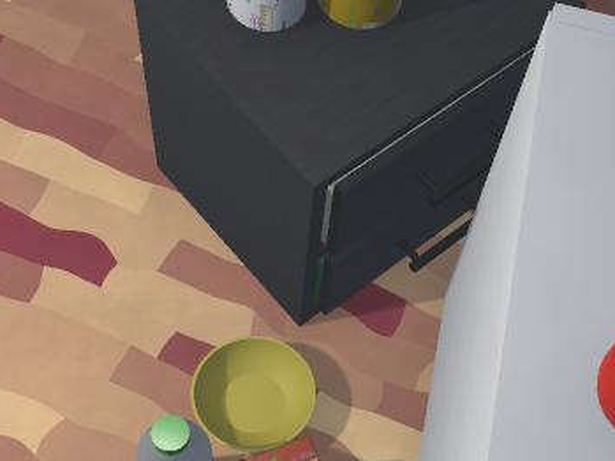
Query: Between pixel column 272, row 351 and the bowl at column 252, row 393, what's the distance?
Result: It comes to 4.6cm.
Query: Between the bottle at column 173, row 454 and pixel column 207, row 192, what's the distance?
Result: It comes to 31.4cm.
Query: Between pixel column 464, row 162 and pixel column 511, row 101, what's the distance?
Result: It comes to 7.8cm.
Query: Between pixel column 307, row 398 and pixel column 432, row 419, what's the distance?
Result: It comes to 13.1cm.
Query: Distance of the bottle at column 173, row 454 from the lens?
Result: Close to 91.9cm.
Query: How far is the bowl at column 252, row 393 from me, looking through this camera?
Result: That's 111.8cm.
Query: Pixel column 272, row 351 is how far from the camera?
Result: Estimated at 111.9cm.
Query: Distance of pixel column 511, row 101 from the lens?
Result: 103.8cm, roughly.
